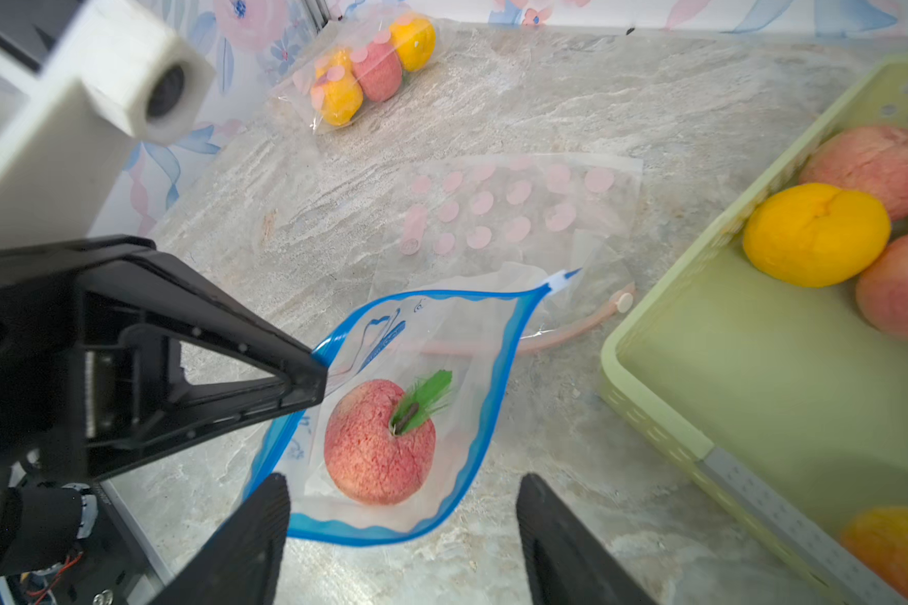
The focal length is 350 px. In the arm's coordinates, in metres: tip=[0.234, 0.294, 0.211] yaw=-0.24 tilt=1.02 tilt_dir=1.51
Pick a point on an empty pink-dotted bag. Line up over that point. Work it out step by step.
Empty pink-dotted bag: pixel (511, 201)
Spot straight below the gripper: (479, 507)
Gap right in the picture ≈ 0.060 m
Gap up in the picture ≈ 0.257 m
Picture right, in the arm's axes = (cos(yaw), sin(yaw)) = (cos(-0.24), sin(-0.24)) = (0.971, -0.238)
Picture up, in the arm's axes = (-sin(yaw), cos(yaw)) = (0.238, 0.971)
Move = gap right × picture right + gap up × picture up = 0.060 × (0.971, -0.238) + 0.257 × (0.238, 0.971) = (0.119, 0.235) m
Target = tip + move = (0.234, 0.294) + (0.119, 0.235) = (0.353, 0.529) m
Distance to move = √(0.119² + 0.235²) = 0.263 m
Lined up before the move (within 0.02 m)? 0.263 ≥ 0.02, so no
